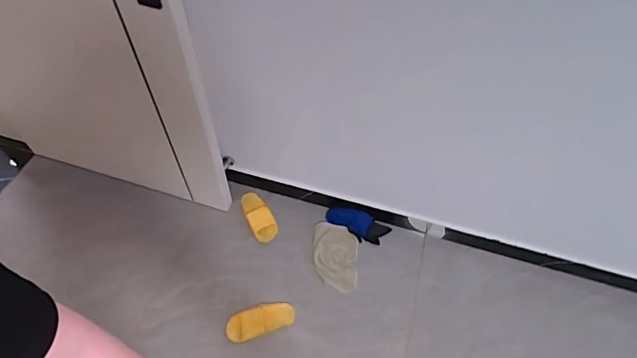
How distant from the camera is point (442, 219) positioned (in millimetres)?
1354

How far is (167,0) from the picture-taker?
80.0 centimetres

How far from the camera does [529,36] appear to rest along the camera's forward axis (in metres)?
0.704

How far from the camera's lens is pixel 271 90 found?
1.047m

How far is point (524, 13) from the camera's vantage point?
0.650m

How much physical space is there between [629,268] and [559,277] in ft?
0.622

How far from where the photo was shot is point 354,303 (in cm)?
137.5

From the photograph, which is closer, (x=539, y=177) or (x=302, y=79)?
(x=302, y=79)

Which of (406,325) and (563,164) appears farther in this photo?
(406,325)

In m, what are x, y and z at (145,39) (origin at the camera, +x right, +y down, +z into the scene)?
(-0.385, -0.310, 0.916)

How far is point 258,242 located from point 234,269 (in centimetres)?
12.4

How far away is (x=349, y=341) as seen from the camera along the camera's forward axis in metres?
1.292

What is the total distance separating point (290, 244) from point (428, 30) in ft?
3.149

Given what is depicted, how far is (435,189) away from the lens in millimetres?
1237

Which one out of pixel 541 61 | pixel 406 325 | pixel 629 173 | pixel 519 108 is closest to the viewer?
pixel 541 61

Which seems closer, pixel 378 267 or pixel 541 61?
pixel 541 61

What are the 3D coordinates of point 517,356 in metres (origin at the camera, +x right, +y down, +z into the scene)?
(0.607, 0.541, 1.255)

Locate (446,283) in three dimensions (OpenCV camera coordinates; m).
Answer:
(0.429, 0.350, 1.386)

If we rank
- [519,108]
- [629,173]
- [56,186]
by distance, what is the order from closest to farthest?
1. [519,108]
2. [629,173]
3. [56,186]

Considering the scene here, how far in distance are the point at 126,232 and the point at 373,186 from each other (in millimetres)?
954

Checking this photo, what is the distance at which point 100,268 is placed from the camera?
1.489 m

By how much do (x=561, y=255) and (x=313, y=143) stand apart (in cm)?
86.6

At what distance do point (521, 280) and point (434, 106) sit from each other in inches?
30.64
